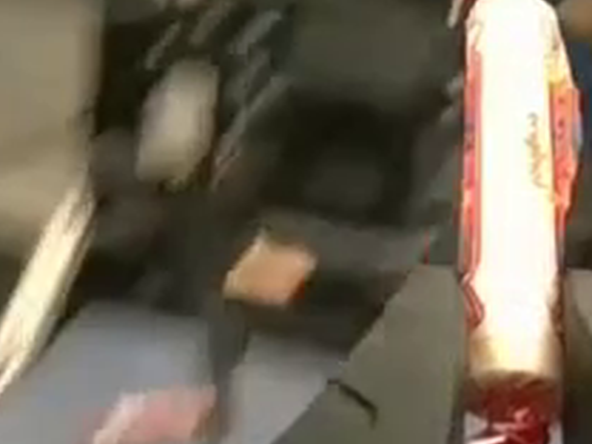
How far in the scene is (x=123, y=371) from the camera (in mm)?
592

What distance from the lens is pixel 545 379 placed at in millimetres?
95

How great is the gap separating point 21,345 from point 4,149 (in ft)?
10.708

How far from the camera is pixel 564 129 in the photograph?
0.388 feet

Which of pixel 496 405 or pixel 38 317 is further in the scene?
pixel 38 317

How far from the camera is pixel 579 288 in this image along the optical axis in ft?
0.320

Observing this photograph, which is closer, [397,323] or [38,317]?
[397,323]

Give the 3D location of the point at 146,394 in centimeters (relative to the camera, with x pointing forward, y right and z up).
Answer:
(56.9, -8.4, -10.0)

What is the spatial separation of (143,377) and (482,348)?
1.664 feet

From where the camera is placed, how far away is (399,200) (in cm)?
32.7

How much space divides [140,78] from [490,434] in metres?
0.523

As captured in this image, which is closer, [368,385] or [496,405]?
[368,385]

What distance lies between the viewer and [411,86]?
303 mm

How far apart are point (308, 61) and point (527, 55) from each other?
19.8 cm

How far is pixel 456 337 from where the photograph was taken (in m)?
0.086

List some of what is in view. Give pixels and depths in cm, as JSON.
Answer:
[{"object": "slim pink-white wrapped stick", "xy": [513, 214], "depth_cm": 10.8}]

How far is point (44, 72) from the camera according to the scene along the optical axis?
4.430 m

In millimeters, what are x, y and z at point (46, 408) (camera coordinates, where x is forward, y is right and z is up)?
(546, -134, -102)
